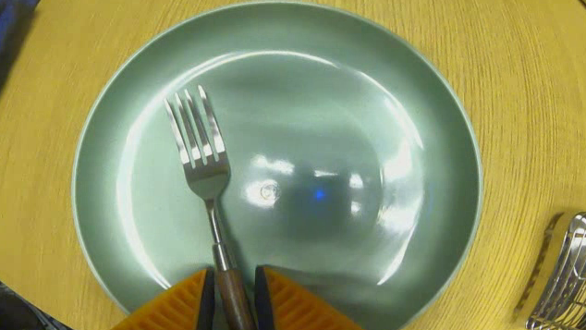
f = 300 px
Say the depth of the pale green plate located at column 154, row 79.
5.7 in
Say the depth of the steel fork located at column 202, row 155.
5.8 in
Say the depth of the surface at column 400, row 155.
6.0 in
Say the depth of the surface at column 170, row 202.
5.8 in
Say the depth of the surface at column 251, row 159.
6.0 in
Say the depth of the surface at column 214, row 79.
6.1 in
